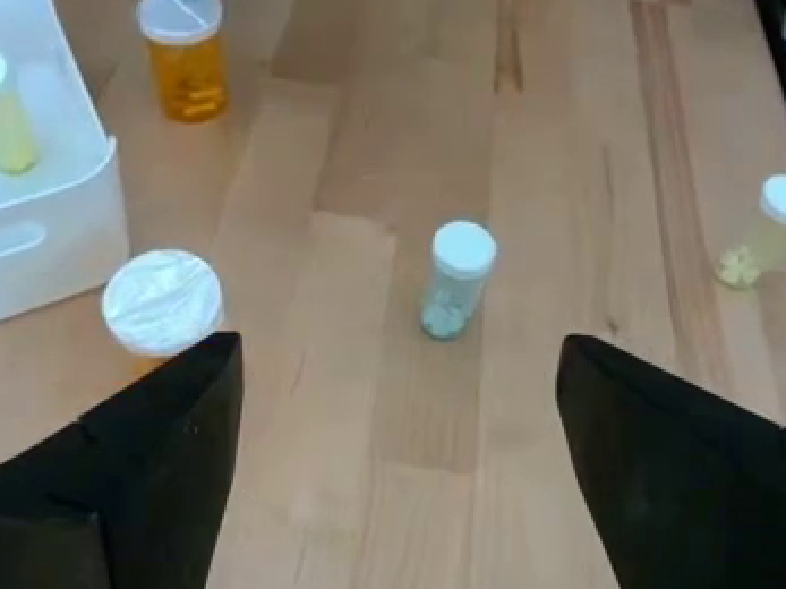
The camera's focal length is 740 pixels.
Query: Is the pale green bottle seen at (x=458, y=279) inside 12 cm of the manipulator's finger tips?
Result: No.
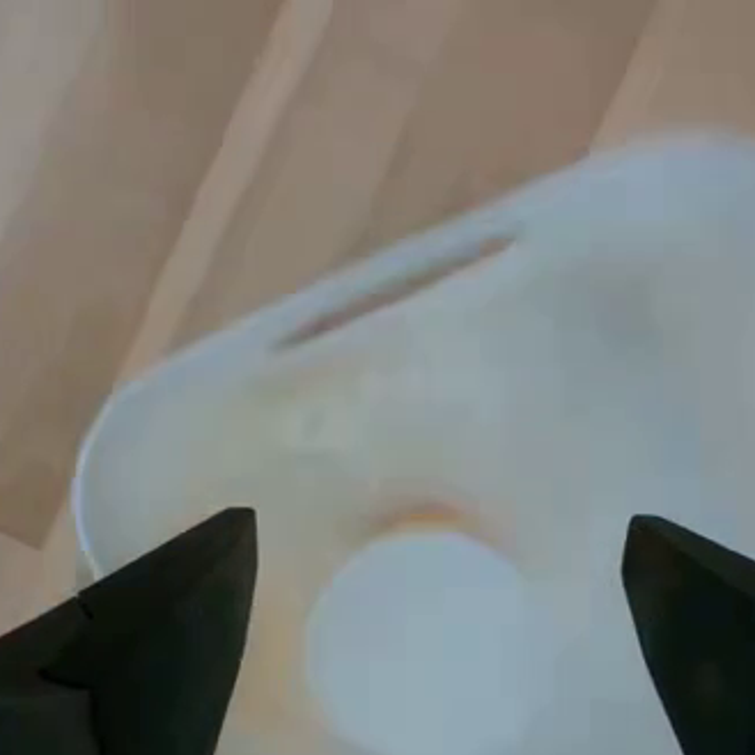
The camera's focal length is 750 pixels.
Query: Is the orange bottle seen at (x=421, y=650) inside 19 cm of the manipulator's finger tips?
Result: Yes.
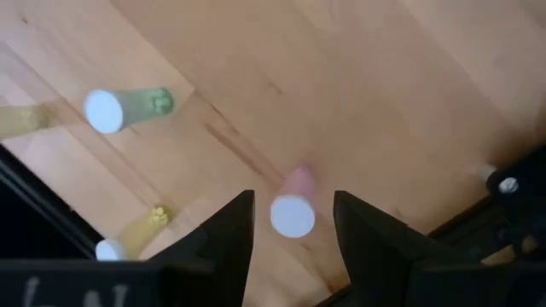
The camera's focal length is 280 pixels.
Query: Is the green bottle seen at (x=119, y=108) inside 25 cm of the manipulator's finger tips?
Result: Yes.
